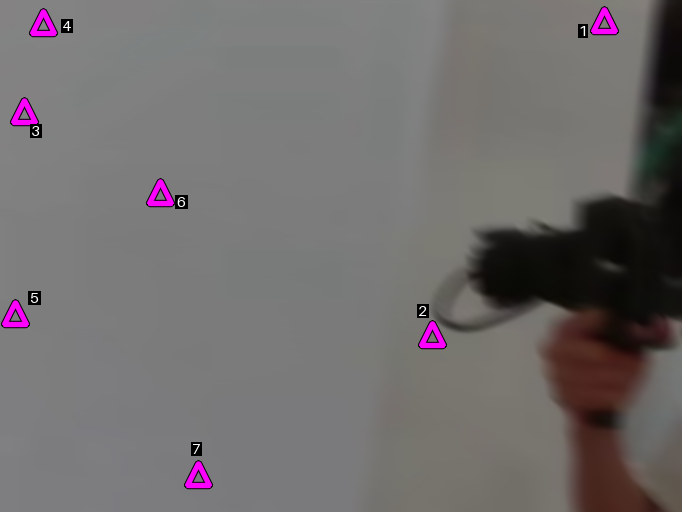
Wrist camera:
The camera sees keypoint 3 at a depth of 944 mm.
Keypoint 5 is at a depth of 904 mm.
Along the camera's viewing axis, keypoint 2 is 1948 mm out.
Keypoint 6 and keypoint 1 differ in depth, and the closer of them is keypoint 6.
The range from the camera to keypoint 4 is 963 mm.
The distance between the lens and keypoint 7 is 883 mm.
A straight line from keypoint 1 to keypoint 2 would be 589 mm long.
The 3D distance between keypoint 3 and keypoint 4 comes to 73 mm.
